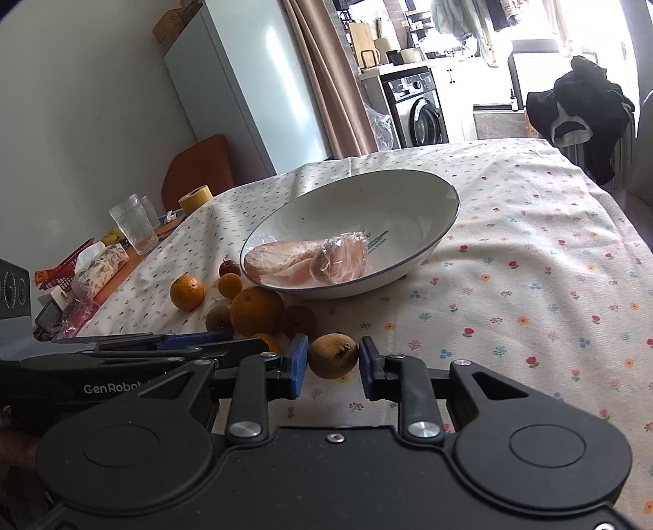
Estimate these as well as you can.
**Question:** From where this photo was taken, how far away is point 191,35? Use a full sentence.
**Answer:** Point 191,35 appears at a camera distance of 34.3 inches.

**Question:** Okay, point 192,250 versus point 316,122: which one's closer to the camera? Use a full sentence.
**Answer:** Of point 192,250 and point 316,122, the one in front from the camera's view is point 192,250.

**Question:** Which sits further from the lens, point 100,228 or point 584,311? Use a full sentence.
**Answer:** Between point 584,311 and point 100,228, the more distant from the lens is point 100,228.

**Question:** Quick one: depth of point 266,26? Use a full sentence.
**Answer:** The depth of point 266,26 is 36.7 inches.

